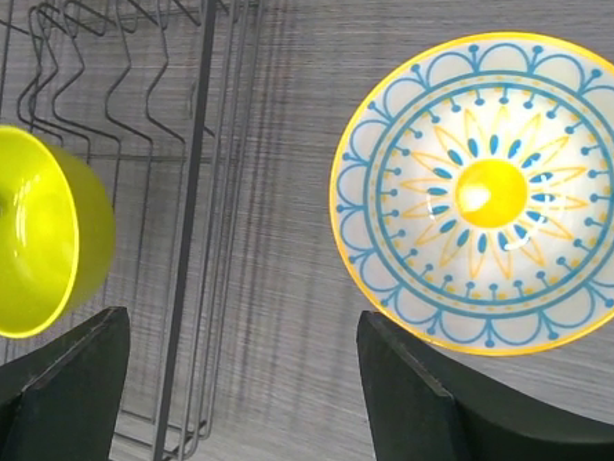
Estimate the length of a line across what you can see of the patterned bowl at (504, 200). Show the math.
True size ≈ 12.1 cm
Opposite edges: (504, 32), (504, 354)
Apparent size = 354 - 32 = 322 px
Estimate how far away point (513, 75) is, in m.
0.21
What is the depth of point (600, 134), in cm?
20.3
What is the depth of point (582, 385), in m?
0.29
